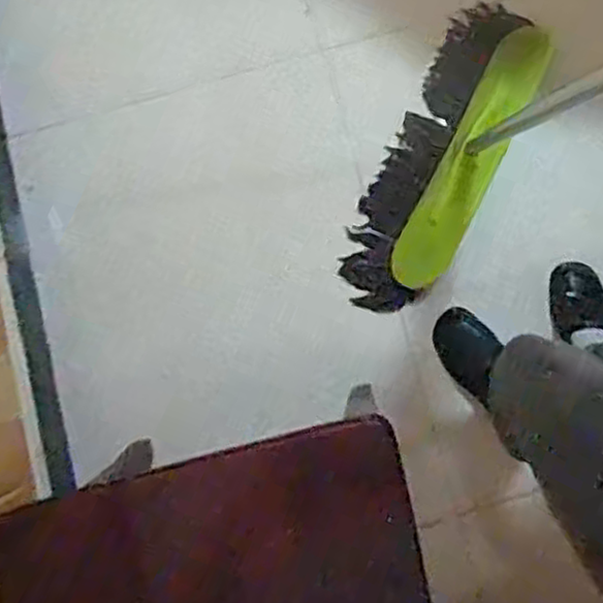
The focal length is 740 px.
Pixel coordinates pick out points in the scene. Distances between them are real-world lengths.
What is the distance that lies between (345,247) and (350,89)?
27.0 centimetres

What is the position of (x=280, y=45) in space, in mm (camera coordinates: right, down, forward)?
(-40, -470, 1311)

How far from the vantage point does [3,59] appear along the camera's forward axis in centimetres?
123.3

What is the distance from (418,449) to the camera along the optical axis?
120.8 cm

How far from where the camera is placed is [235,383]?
1.229 m

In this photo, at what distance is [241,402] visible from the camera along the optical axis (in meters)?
1.224

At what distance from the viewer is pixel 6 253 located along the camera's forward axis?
1.199 m

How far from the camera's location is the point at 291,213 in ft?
4.049

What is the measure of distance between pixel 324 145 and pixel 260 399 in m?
0.422

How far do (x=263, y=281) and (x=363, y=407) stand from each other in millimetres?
257

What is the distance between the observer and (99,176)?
1251 millimetres

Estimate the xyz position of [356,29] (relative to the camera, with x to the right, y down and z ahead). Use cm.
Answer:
(9.8, -48.6, 126.0)

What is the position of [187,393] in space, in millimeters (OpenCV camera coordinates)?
(-172, 135, 1217)

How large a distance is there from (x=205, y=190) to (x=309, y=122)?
0.206 m

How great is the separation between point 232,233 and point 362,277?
0.227 m

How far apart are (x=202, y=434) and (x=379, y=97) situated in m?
0.606

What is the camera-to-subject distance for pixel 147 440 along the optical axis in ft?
3.869

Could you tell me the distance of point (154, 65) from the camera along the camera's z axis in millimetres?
1300
